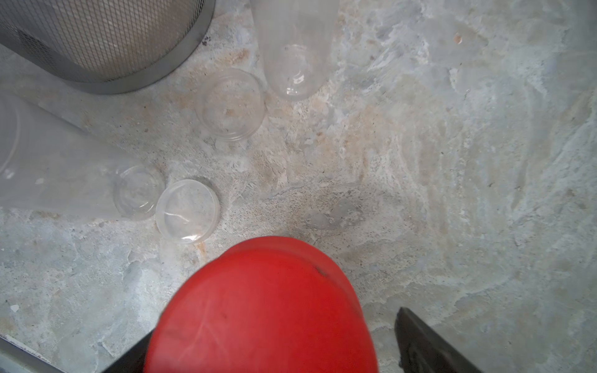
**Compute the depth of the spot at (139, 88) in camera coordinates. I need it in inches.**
8.8 inches

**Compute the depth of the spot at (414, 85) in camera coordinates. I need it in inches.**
8.2 inches

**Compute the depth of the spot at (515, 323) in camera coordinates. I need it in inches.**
6.6 inches

